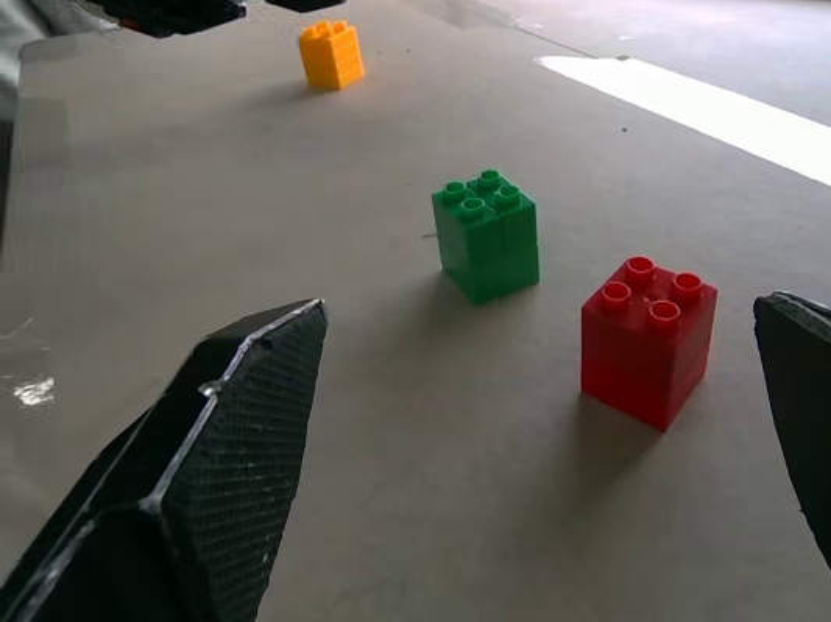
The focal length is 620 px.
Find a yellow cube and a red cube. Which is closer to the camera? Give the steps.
Yellow cube: pixel (329, 53), depth ≈ 43.5 cm
Red cube: pixel (647, 339), depth ≈ 17.4 cm
Comparison: 17.4 < 43.5
Closer: red cube
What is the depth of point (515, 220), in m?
0.232
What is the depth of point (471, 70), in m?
0.453
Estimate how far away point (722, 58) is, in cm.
42.9
